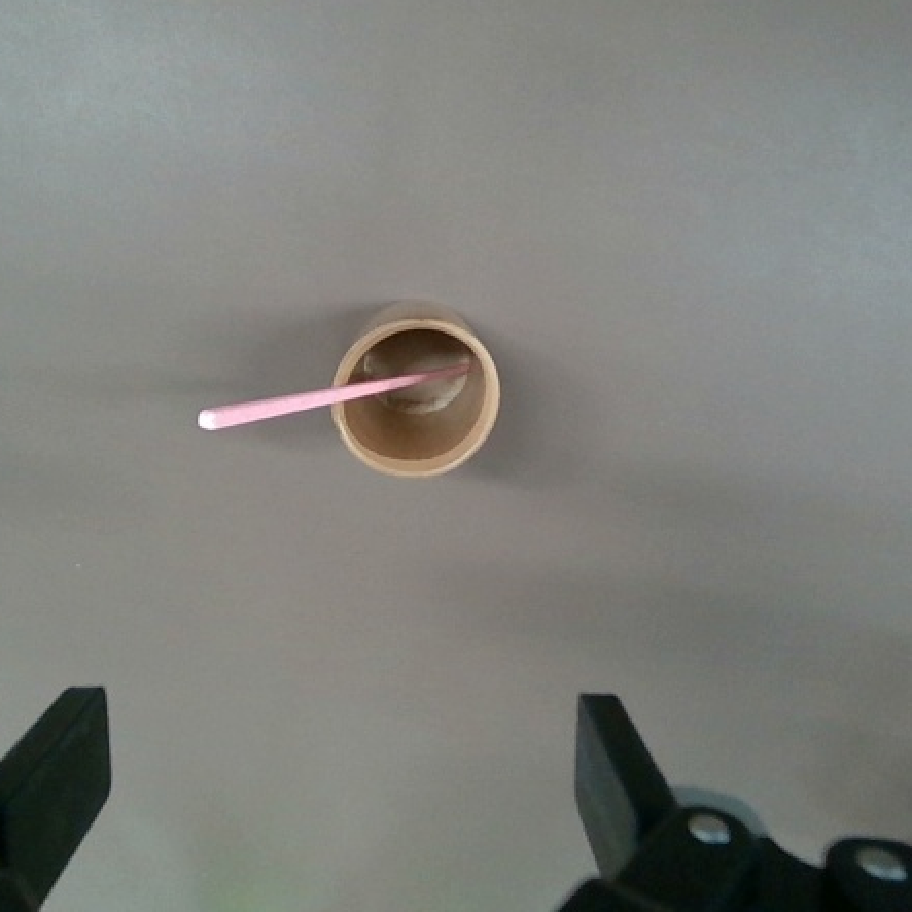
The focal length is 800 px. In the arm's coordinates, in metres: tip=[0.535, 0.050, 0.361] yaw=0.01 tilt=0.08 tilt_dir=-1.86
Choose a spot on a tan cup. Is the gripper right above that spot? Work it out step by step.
Tan cup: at (423, 429)
Spot straight below the gripper: (389, 427)
Error right in the picture ≈ 0.019 m
Error up in the picture ≈ -0.005 m
Picture right, in the arm's axes = (cos(yaw), sin(yaw)) = (cos(0.01), sin(0.01)) = (1.000, 0.010)
Picture up, in the arm's axes = (-sin(yaw), cos(yaw)) = (-0.010, 1.000)
Move = error right × picture right + error up × picture up = 0.019 × (1.000, 0.010) + (-0.005) × (-0.010, 1.000) = (0.019, -0.005) m
Target = tip + move = (0.535, 0.050) + (0.019, -0.005) = (0.554, 0.045) m
Length of the move = √(0.019² + (-0.005)²) = 0.01965 m
Lined up (within 0.02 m)? 0.01965 < 0.02, so yes
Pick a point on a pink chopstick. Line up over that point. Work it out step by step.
Pink chopstick: at (229, 416)
Spot straight below the gripper: (389, 427)
Error right in the picture ≈ -0.060 m
Error up in the picture ≈ 0.033 m
Picture right, in the arm's axes = (cos(yaw), sin(yaw)) = (cos(0.01), sin(0.01)) = (1.000, 0.010)
Picture up, in the arm's axes = (-sin(yaw), cos(yaw)) = (-0.010, 1.000)
Move = error right × picture right + error up × picture up = -0.060 × (1.000, 0.010) + 0.033 × (-0.010, 1.000) = (-0.060, 0.032) m
Target = tip + move = (0.535, 0.050) + (-0.060, 0.032) = (0.475, 0.082) m
Length of the move = √((-0.060)² + 0.032²) = 0.068 m
Already lined up (within 0.02 m)? 0.068 ≥ 0.02, so no
